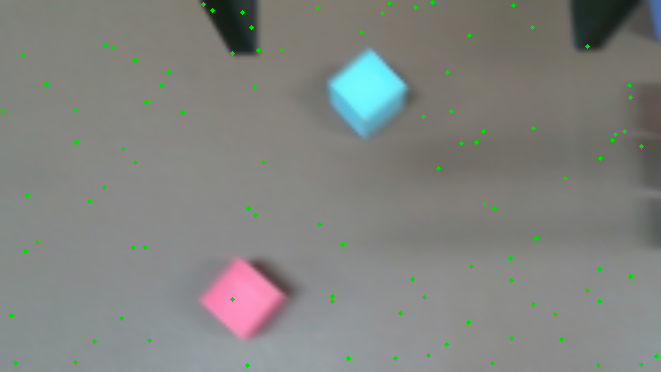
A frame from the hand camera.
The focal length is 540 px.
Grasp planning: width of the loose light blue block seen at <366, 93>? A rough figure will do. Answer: The loose light blue block seen at <366, 93> has a width of 7 cm.
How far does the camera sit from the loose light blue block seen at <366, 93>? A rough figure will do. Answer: The camera's distance to the loose light blue block seen at <366, 93> comes out to 58 cm.
